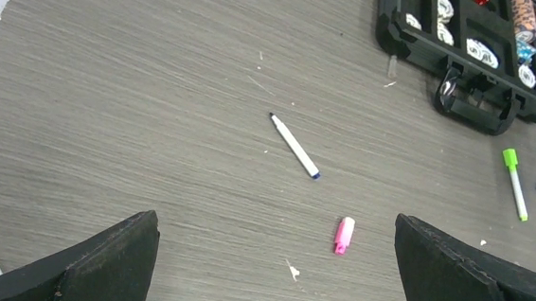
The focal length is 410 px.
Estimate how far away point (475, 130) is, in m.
0.59
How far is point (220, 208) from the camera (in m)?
0.39
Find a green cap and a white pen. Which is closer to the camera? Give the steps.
Green cap: at (509, 154), depth ≈ 59.7 cm
White pen: at (283, 131), depth ≈ 44.6 cm
Comparison: 44.6 < 59.7
Answer: white pen
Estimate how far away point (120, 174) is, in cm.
36.3
